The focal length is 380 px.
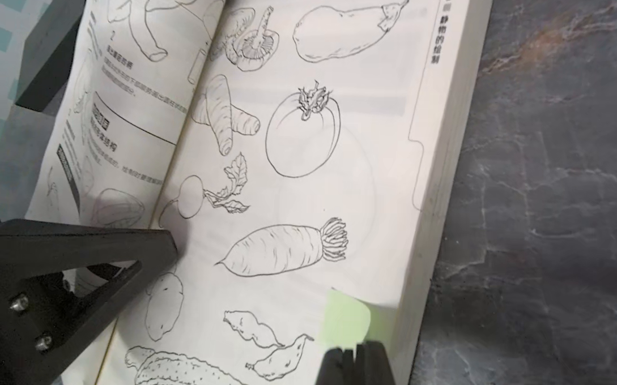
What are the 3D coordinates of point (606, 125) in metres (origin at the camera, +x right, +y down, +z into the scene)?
(0.096, -0.020, 0.111)

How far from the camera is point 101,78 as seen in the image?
224mm

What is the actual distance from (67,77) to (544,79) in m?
0.49

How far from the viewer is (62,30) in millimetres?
422

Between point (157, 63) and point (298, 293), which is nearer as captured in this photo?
point (298, 293)

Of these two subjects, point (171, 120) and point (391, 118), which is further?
point (171, 120)

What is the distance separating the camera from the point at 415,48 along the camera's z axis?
0.491ft

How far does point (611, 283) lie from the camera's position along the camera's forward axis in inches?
4.09

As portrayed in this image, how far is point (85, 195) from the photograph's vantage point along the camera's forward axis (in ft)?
0.77

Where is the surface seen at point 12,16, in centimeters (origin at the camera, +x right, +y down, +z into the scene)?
(-43.4, -24.7, 60.3)

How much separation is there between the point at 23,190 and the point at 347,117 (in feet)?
1.45

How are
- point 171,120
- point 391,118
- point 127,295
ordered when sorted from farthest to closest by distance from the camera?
point 171,120
point 127,295
point 391,118

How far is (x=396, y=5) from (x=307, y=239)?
0.10m

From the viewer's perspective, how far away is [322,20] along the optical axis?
189 millimetres

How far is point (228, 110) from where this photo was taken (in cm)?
22.3

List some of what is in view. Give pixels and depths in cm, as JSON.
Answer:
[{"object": "green sticky note", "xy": [347, 317], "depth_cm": 13.8}]

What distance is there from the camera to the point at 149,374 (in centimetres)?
22.1

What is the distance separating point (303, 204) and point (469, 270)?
7.5 centimetres
